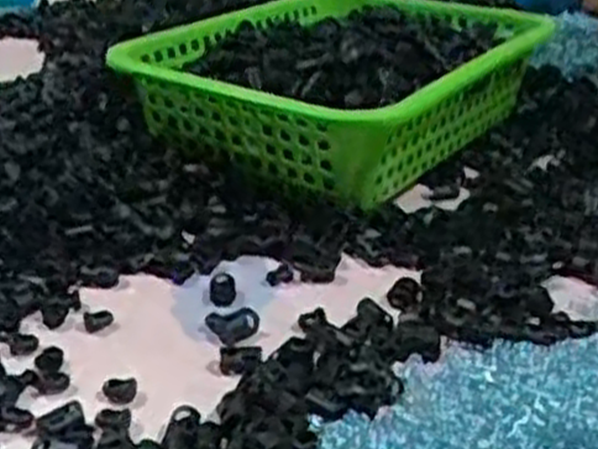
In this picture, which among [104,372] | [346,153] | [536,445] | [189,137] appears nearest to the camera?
[536,445]

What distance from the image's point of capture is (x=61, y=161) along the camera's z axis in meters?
0.574

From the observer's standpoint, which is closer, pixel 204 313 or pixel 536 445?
pixel 536 445

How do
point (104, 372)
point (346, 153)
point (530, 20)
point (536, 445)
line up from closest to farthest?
point (536, 445), point (104, 372), point (346, 153), point (530, 20)

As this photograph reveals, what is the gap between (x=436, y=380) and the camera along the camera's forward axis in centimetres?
42.7

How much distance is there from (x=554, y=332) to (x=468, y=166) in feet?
0.732

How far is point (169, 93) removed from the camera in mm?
593

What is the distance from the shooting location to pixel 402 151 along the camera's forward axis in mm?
578

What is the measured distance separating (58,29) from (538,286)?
630mm

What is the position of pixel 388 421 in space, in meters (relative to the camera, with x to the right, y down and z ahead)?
(0.037, 0.081, 0.395)

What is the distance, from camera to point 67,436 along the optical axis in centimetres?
39.5

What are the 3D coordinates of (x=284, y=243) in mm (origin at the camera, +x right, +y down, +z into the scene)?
(-8, 11, 551)

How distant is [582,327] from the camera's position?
1.504ft

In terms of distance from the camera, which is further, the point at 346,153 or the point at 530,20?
the point at 530,20

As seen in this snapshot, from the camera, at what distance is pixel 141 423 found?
1.353ft

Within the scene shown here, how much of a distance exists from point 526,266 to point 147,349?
211 mm

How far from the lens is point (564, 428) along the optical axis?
0.369 m

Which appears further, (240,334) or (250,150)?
(250,150)

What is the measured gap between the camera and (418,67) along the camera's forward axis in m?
0.631

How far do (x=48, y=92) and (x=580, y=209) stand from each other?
0.354 meters

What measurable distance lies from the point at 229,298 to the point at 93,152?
149mm

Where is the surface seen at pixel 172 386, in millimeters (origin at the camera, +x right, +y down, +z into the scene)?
(-57, 73, 435)
